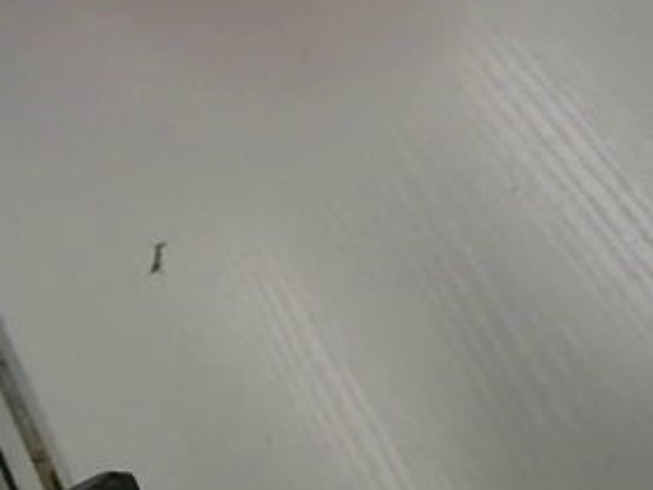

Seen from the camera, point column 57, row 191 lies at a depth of 38.3 cm.
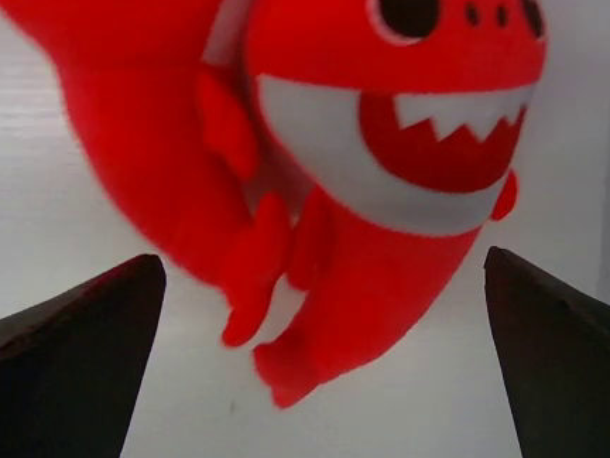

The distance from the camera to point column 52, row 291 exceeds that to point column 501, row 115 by 11.2 cm.
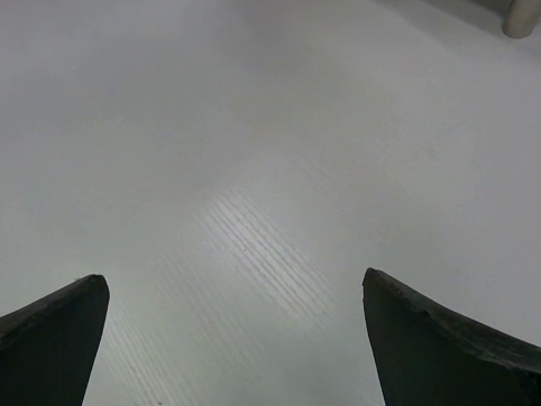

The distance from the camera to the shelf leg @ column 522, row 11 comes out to 35.9 cm.
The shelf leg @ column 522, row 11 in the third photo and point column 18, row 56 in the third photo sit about 47.1 cm from each other.
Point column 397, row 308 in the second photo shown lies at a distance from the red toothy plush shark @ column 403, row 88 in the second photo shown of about 9.6 cm.
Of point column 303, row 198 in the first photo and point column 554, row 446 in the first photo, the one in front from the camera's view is point column 554, row 446 in the first photo.
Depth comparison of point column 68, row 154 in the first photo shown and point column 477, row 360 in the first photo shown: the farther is point column 68, row 154 in the first photo shown.
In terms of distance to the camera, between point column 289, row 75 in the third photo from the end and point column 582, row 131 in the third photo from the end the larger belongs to point column 289, row 75 in the third photo from the end.
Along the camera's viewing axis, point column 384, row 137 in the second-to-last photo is 18.8 cm out.
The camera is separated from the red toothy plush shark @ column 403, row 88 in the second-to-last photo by 17.9 cm.
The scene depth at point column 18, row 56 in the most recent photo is 45.8 cm.
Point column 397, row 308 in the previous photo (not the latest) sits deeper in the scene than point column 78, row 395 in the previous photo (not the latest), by 12.7 cm.
